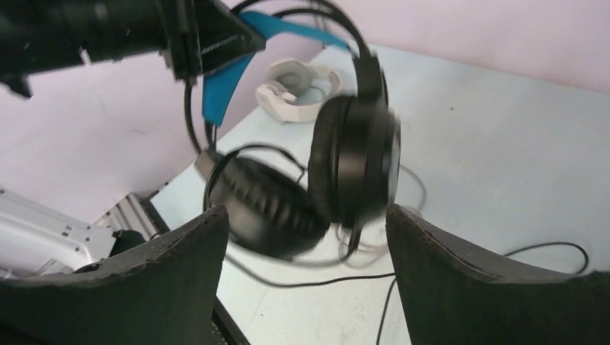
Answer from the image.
Operator: how far is the blue headband away from the gripper tips
Report lengths in mm.
Robot: approx. 195 mm
